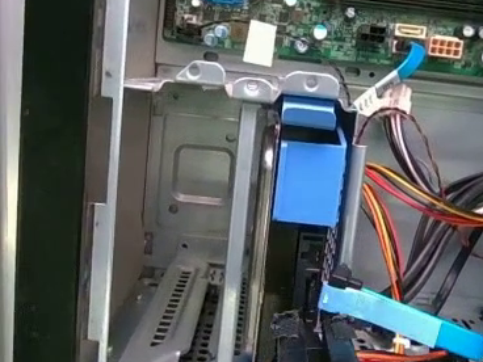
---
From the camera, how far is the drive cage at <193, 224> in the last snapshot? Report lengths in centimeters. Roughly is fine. 33 cm
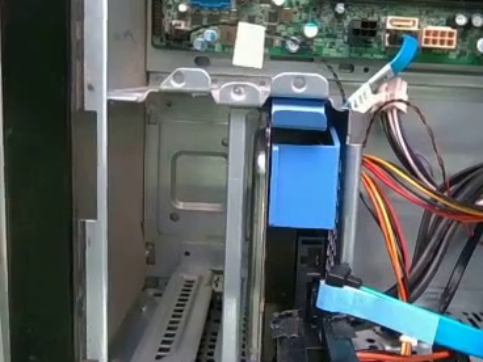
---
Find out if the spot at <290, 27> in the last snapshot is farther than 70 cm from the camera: no
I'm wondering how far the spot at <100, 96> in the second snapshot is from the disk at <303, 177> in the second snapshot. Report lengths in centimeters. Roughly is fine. 7 cm
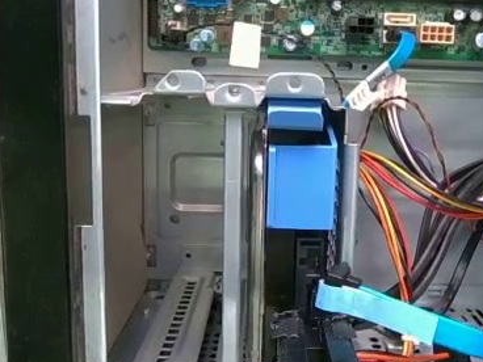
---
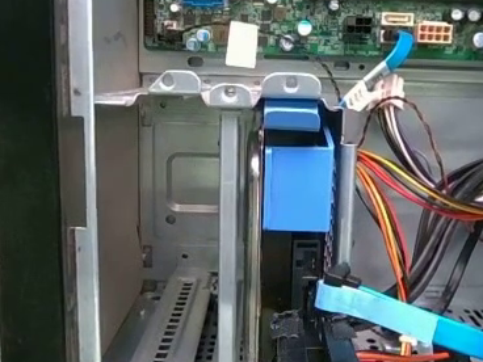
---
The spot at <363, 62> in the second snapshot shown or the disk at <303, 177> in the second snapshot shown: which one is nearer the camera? the disk at <303, 177> in the second snapshot shown
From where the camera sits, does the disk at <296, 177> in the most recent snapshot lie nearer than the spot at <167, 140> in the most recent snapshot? yes
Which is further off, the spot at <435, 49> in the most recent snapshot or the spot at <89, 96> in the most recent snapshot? the spot at <435, 49> in the most recent snapshot
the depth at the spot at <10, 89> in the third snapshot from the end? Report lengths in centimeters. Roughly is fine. 14 cm
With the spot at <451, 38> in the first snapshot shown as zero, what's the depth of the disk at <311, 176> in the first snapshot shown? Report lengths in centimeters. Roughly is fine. -11 cm
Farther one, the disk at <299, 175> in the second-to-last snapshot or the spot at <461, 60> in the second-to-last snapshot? the spot at <461, 60> in the second-to-last snapshot
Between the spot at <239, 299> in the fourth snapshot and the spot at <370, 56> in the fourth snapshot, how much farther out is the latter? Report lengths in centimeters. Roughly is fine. 12 cm
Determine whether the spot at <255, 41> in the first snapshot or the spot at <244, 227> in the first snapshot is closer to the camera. the spot at <244, 227> in the first snapshot
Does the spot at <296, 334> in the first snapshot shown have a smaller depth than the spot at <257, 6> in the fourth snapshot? yes
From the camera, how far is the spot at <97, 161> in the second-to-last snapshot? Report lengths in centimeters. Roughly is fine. 15 cm
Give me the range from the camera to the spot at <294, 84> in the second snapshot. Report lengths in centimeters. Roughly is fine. 16 cm
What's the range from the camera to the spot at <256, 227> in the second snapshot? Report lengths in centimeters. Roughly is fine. 17 cm
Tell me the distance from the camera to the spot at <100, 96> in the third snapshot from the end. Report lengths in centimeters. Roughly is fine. 15 cm
